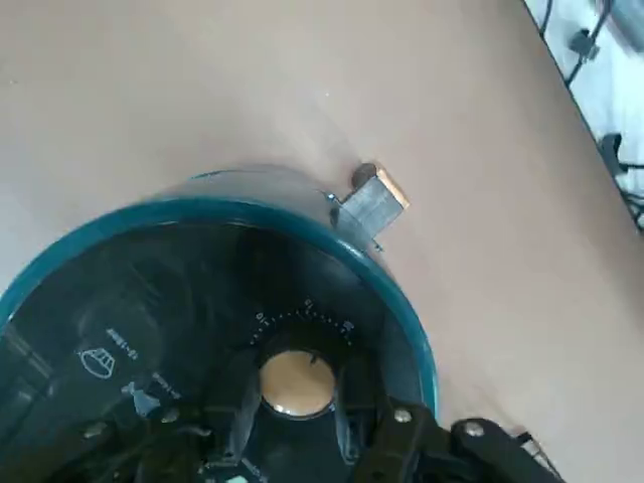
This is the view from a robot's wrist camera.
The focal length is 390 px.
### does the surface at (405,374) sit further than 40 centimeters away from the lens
no

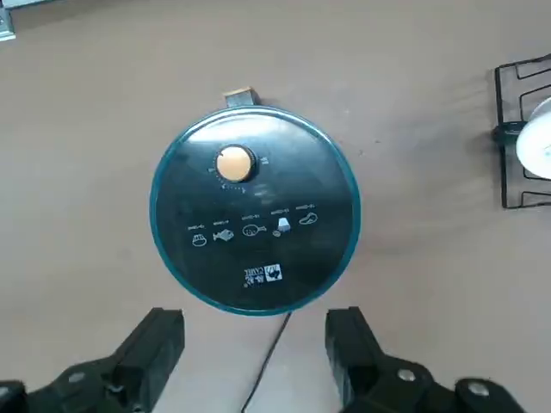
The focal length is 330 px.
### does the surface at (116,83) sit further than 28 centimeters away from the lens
yes

